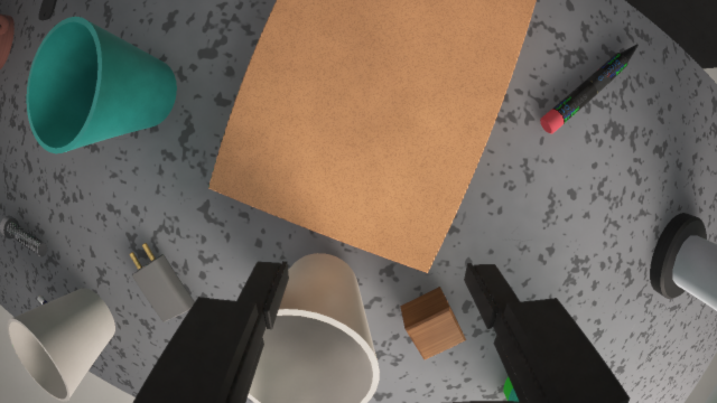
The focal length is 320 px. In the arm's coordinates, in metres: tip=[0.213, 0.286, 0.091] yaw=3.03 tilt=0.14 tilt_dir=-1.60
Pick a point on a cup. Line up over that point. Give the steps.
Cup: pixel (315, 345)
Spot straight below the gripper: (374, 233)
Gap right in the image ≈ -0.037 m
Gap up in the image ≈ -0.077 m
Image right, in the arm's axes = (cos(yaw), sin(yaw)) = (cos(3.03), sin(3.03)) = (-0.994, 0.111)
Image up, in the arm's axes = (-sin(yaw), cos(yaw)) = (-0.111, -0.994)
Move = gap right × image right + gap up × image up = -0.037 × (-0.994, 0.111) + (-0.077) × (-0.111, -0.994) = (0.045, 0.072) m
Goal = tip + move = (0.213, 0.286) + (0.045, 0.072) = (0.258, 0.358) m
Distance to move = √(0.045² + 0.072²) = 0.085 m
Lined up before moving (within 0.02 m)? 0.085 ≥ 0.02, so no
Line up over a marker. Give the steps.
Marker: pixel (586, 91)
Spot straight below the gripper: (374, 233)
Gap right in the image ≈ 0.151 m
Gap up in the image ≈ 0.101 m
Image right, in the arm's axes = (cos(yaw), sin(yaw)) = (cos(3.03), sin(3.03)) = (-0.994, 0.111)
Image up, in the arm's axes = (-sin(yaw), cos(yaw)) = (-0.111, -0.994)
Move = gap right × image right + gap up × image up = 0.151 × (-0.994, 0.111) + 0.101 × (-0.111, -0.994) = (-0.161, -0.084) m
Goal = tip + move = (0.213, 0.286) + (-0.161, -0.084) = (0.052, 0.202) m
Distance to move = √((-0.161)² + (-0.084)²) = 0.182 m
Lined up before moving (within 0.02 m)? 0.182 ≥ 0.02, so no
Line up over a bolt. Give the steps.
Bolt: pixel (22, 236)
Spot straight below the gripper: (374, 233)
Gap right in the image ≈ -0.363 m
Gap up in the image ≈ -0.029 m
Image right, in the arm's axes = (cos(yaw), sin(yaw)) = (cos(3.03), sin(3.03)) = (-0.994, 0.111)
Image up, in the arm's axes = (-sin(yaw), cos(yaw)) = (-0.111, -0.994)
Move = gap right × image right + gap up × image up = -0.363 × (-0.994, 0.111) + (-0.029) × (-0.111, -0.994) = (0.364, -0.011) m
Goal = tip + move = (0.213, 0.286) + (0.364, -0.011) = (0.577, 0.275) m
Distance to move = √(0.364² + (-0.011)²) = 0.364 m
Lined up before moving (within 0.02 m)? 0.364 ≥ 0.02, so no
